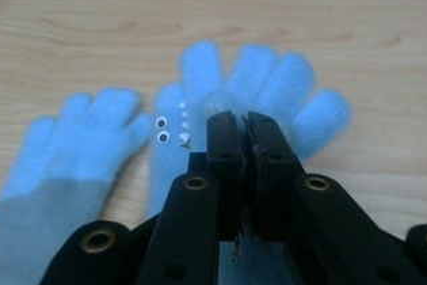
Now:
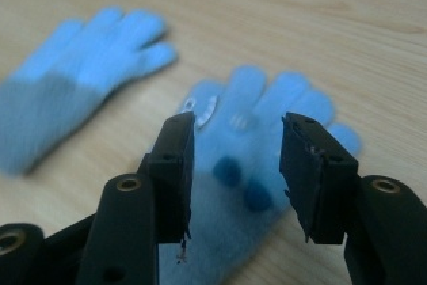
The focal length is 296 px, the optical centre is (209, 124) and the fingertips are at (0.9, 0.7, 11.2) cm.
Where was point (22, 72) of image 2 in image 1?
[12, 189]
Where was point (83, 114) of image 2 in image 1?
[97, 208]
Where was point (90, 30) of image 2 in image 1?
[65, 124]
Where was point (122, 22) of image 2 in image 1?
[95, 105]
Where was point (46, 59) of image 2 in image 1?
[34, 166]
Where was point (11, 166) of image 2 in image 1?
out of view
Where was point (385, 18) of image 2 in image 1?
[320, 33]
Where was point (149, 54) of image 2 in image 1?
[136, 128]
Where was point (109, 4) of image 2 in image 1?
[72, 91]
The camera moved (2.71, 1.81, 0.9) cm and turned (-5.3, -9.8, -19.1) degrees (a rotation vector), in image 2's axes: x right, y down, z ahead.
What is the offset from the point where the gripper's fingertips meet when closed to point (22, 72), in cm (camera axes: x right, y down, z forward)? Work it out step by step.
In image 1: (12, 189)
Lens distortion: small
Corrected for the turn = (12, 189) rotated by (5.3, 9.8, 19.1) degrees = (74, 103)
Disparity in x = 74 - 22 = 52 px
Pixels from centre = 74 - 209 = -135 px
Depth = (focal length × move right - pixels from centre × move ahead) / disparity = (296 × 2.71 - (-135) × 0.9) / 52 = (802.16 - (-121.5)) / 52 = 923.66 / 52 = 17.8 cm
Right of the camera ≈ -11.4 cm
Down from the camera ≈ -3.2 cm
From the fingertips = (right, down, depth) - fingertips = (-11.4, -3.2, 17.8) - (0.9, 0.7, 11.2) = (-12.3, -3.9, 6.6) cm
Between the fingers? no
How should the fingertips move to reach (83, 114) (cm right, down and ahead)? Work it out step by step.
In image 1: (97, 208)
Lens distortion: small
Corrected for the turn = (97, 208) rotated by (5.3, 9.8, 19.1) degrees = (137, 146)
Disparity in x = 137 - 83 = 54 px
Pixels from centre = 137 - 209 = -72 px
Depth = (focal length × move right - pixels from centre × move ahead) / disparity = (296 × 2.71 - (-72) × 0.9) / 54 = (802.16 - (-64.8)) / 54 = 866.96 / 54 = 16.1 cm
Right of the camera = (x - centre x) × depth / focal length = (83 - 209) × 16.1 / 296 = -6.9 cm
Down from the camera = (y - centre y) × depth / focal length = (114 - 124) × 16.1 / 296 = -0.5 cm
From the fingertips = (right, down, depth) - fingertips = (-6.9, -0.5, 16.1) - (0.9, 0.7, 11.2) = (-7.8, -1.2, 4.9) cm
Between the fingers? no
